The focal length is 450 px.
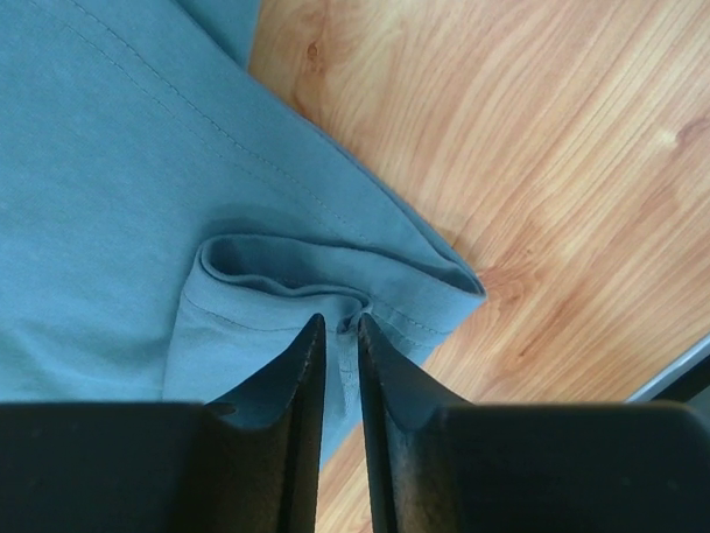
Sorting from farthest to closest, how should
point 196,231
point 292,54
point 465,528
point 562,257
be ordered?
1. point 562,257
2. point 196,231
3. point 292,54
4. point 465,528

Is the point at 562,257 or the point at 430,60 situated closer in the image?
the point at 430,60

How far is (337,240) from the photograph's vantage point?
0.153m

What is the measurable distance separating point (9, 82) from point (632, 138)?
18.1 centimetres

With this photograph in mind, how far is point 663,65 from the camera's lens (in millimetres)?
131

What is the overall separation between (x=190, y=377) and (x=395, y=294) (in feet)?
0.280

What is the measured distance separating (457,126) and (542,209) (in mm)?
46

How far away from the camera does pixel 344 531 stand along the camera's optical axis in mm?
307

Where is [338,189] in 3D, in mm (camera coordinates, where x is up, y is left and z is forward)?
(24, 5, 142)

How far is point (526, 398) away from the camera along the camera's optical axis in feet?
0.741

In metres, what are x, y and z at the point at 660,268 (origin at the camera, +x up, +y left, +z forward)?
(-0.001, -0.121, 0.179)

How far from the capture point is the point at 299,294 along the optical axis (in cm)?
15.4

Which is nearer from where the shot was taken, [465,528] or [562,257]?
[465,528]

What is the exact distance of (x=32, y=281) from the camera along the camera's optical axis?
0.155 m

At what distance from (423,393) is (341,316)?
76mm

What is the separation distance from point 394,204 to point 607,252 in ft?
0.288

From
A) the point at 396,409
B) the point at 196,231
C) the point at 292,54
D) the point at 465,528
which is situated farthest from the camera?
the point at 196,231

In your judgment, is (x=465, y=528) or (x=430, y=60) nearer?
(x=465, y=528)

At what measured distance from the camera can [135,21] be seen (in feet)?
0.359

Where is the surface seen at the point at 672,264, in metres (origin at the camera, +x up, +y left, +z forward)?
(0.001, -0.124, 0.177)

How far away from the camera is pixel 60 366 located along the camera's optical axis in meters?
0.180

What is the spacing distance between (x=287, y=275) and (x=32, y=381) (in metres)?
0.122

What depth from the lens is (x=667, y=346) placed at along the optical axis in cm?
20.8
